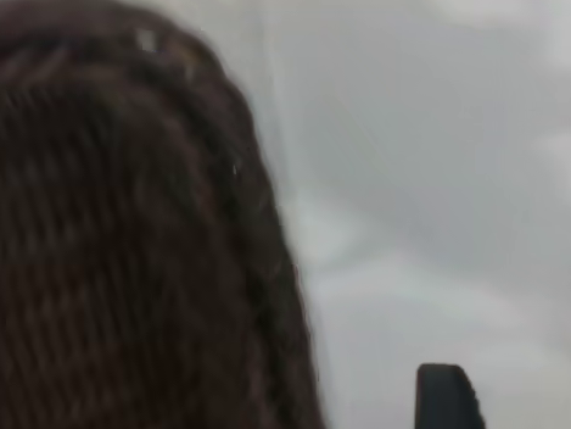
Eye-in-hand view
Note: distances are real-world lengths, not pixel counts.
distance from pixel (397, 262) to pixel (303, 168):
2 inches
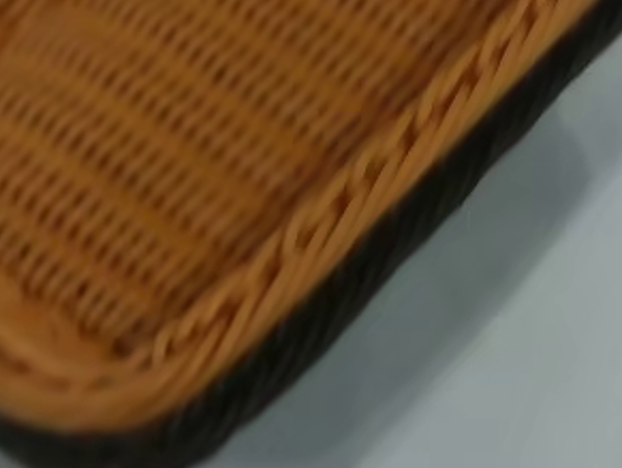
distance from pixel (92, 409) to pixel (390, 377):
7 inches
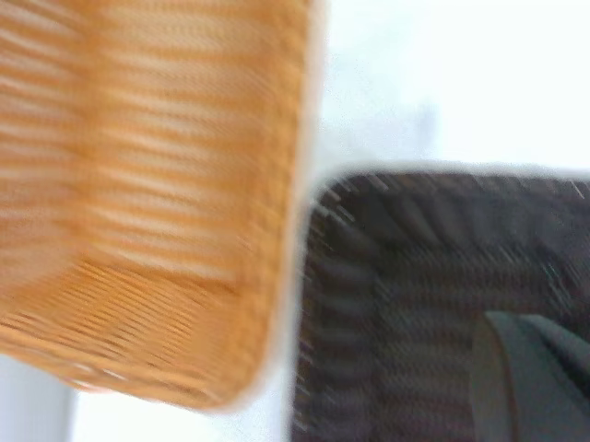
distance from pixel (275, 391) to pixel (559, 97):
12 inches
